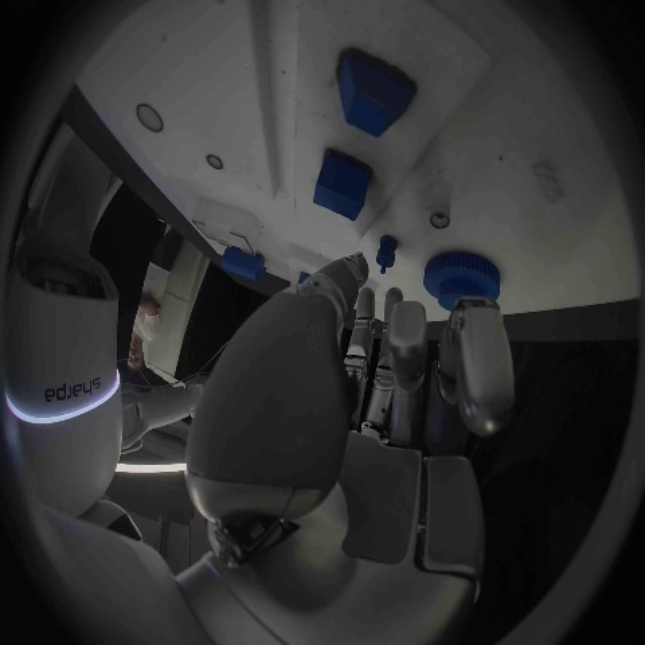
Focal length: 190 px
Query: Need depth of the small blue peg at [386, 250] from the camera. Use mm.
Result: 120mm
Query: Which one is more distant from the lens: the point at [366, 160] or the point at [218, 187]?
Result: the point at [218, 187]
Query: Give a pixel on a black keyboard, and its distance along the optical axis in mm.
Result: not in view
